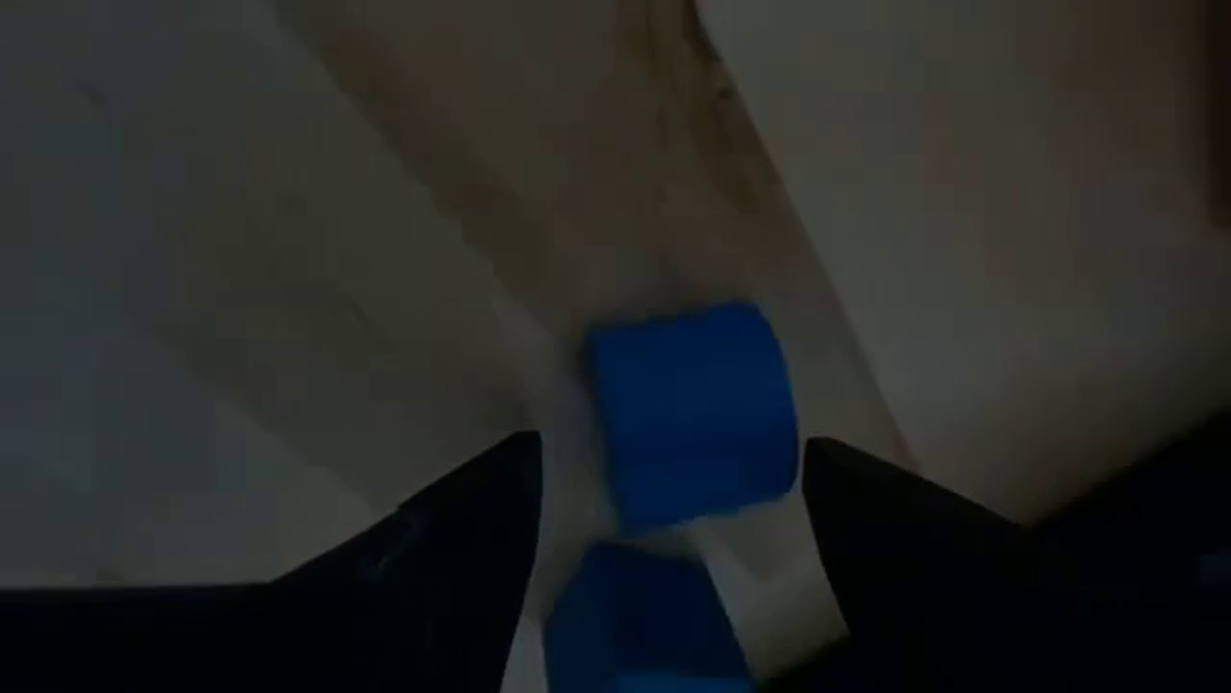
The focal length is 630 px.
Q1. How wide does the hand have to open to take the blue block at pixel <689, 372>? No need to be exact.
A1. 32 millimetres

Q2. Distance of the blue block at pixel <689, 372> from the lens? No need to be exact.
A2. 102 millimetres

